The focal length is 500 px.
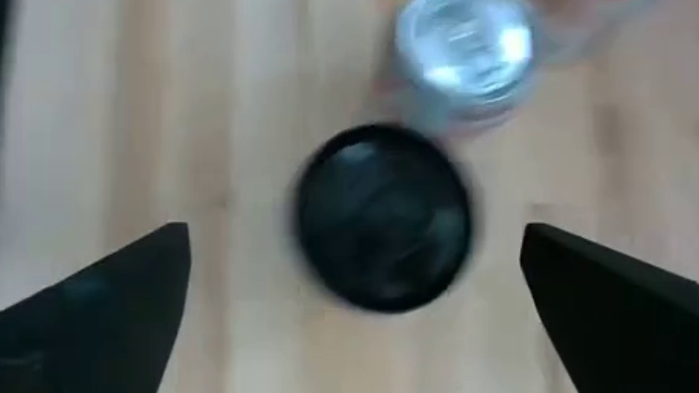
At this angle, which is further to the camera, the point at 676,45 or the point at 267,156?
the point at 676,45

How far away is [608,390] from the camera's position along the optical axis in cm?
8.5

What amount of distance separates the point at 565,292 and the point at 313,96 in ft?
0.762

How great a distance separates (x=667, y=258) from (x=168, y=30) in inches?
13.23

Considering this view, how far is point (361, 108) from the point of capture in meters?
0.306

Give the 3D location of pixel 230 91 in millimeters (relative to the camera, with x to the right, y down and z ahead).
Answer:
(-73, -64, 299)

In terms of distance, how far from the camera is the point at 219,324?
0.280 metres

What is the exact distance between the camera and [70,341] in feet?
0.203

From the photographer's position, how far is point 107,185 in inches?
11.15

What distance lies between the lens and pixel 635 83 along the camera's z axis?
0.330 meters

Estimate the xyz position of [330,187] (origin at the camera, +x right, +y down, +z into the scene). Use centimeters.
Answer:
(-0.6, -0.3, 14.2)

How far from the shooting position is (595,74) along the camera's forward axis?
0.328 metres

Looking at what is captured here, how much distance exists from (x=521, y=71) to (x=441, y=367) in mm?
174

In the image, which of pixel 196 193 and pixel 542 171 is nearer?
pixel 196 193

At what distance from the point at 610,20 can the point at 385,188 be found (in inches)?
7.94

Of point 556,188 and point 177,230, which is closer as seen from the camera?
point 177,230

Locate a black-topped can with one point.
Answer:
(382,216)

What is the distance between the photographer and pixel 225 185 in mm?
291
